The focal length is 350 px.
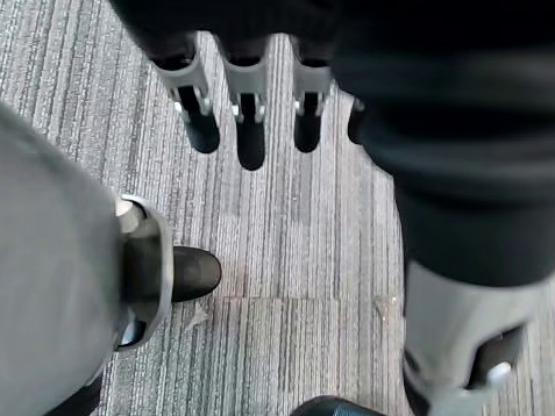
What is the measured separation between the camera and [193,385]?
0.416m

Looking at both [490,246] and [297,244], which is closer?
[490,246]

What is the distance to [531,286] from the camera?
68mm

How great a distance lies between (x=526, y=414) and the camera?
63.0 centimetres

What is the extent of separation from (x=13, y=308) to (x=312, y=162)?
46.6cm

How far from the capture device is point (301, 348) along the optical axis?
1.562ft

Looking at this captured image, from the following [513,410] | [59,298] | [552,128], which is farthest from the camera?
[513,410]

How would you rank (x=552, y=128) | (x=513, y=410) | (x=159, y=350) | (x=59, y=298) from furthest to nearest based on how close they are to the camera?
(x=513, y=410)
(x=159, y=350)
(x=59, y=298)
(x=552, y=128)

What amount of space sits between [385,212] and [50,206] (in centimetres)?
52.4

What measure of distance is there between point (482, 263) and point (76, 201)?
0.145 metres

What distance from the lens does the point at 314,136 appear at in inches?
6.80

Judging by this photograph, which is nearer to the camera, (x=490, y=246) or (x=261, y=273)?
(x=490, y=246)

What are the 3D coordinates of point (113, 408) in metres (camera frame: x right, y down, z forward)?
(-0.179, 0.219, 0.381)

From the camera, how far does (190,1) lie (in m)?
0.071

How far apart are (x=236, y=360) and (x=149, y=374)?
10.3 centimetres

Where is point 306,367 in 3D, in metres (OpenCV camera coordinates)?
(0.041, 0.219, 0.473)

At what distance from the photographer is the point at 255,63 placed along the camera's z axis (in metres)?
0.117

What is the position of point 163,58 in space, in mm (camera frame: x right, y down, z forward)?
(-37, -49, 117)

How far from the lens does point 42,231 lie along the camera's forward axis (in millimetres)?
118

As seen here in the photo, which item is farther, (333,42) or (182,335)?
(182,335)

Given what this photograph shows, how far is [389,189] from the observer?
0.593m

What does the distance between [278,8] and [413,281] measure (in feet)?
0.210

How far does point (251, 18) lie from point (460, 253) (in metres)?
0.062
